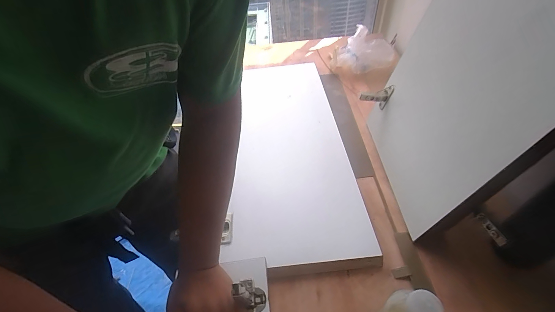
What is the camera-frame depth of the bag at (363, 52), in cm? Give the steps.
Opposite edges: (331, 56), (395, 56)
Real span parallel to the image plane ≈ 21.6 cm
Span in the image = 395 − 331 = 64 px
Focal length ≈ 260 px
Depth = focal length × real span / span in the image = 260 × 21.6 / 64 = 87.8 cm
